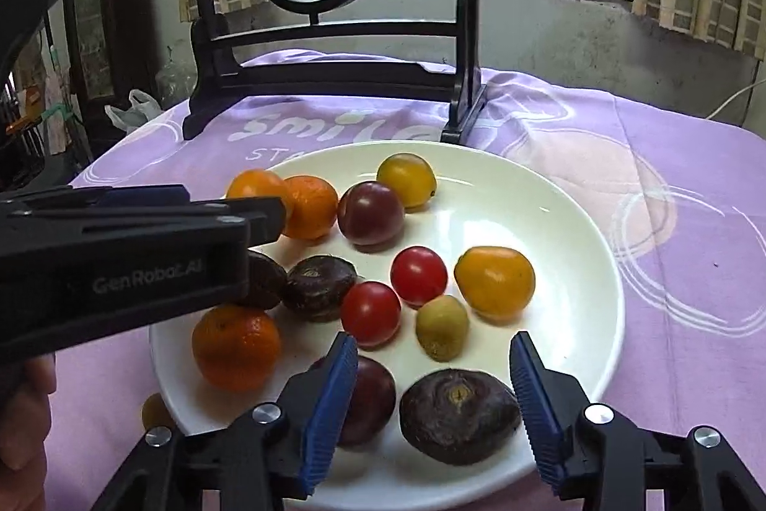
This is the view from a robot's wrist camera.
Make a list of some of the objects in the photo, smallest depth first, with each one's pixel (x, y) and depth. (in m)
dark purple plum: [374, 397]; 0.131 m
green olive: [442, 323]; 0.168 m
red cherry tomato: [370, 312]; 0.171 m
yellow cherry tomato: [497, 283]; 0.178 m
red cherry tomato: [419, 276]; 0.190 m
dark purple plum: [370, 214]; 0.219 m
yellow cherry tomato: [412, 179]; 0.250 m
white plastic bag: [144, 108]; 0.850 m

